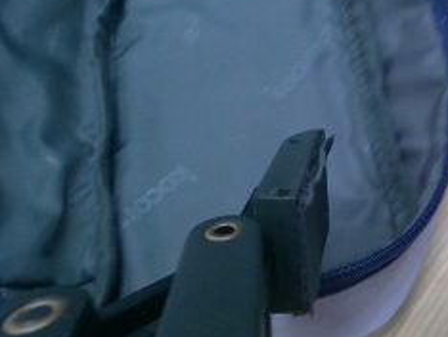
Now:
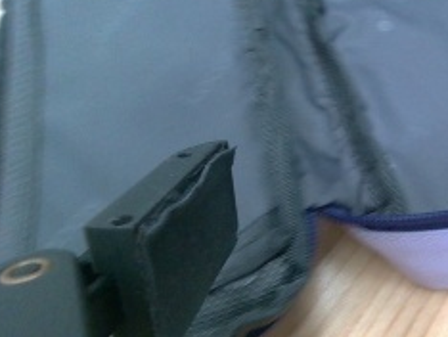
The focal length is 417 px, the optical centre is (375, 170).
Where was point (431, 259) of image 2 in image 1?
out of view
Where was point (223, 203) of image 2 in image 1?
on the gripper
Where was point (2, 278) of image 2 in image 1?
on the gripper
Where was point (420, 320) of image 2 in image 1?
out of view
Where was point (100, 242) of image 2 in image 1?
on the gripper
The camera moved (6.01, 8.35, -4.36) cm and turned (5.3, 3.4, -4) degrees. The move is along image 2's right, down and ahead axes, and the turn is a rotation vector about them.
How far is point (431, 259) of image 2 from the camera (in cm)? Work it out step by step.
In image 1: out of view, so can't triangulate
Depth by eye ≈ 13.3 cm
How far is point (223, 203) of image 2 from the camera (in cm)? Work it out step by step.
In image 1: it moves with the camera, so can't triangulate
Depth by eye ≈ 9.2 cm
